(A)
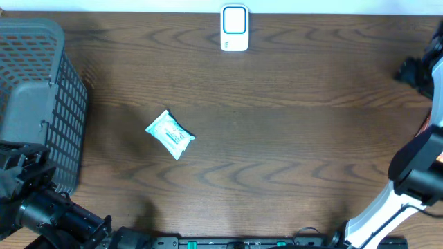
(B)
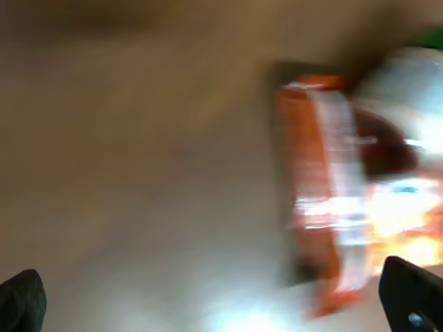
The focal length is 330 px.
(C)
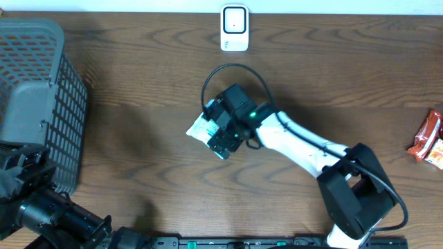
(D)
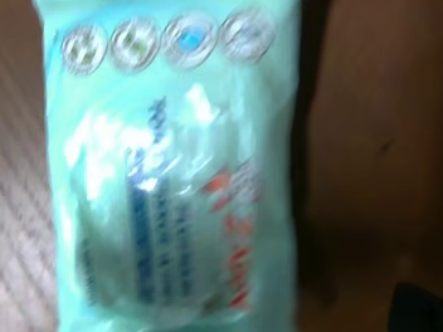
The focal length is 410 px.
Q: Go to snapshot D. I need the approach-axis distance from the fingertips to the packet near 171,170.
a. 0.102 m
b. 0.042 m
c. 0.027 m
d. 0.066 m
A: c. 0.027 m
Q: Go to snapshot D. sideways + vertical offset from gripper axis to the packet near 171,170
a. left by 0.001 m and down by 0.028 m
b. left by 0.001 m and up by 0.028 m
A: b. left by 0.001 m and up by 0.028 m
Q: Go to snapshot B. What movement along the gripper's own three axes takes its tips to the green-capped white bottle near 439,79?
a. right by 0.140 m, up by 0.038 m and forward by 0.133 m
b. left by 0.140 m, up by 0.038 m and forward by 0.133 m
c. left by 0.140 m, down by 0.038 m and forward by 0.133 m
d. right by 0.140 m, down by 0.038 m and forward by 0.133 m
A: a. right by 0.140 m, up by 0.038 m and forward by 0.133 m
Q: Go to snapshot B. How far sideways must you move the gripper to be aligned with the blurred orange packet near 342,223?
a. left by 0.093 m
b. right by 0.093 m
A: b. right by 0.093 m
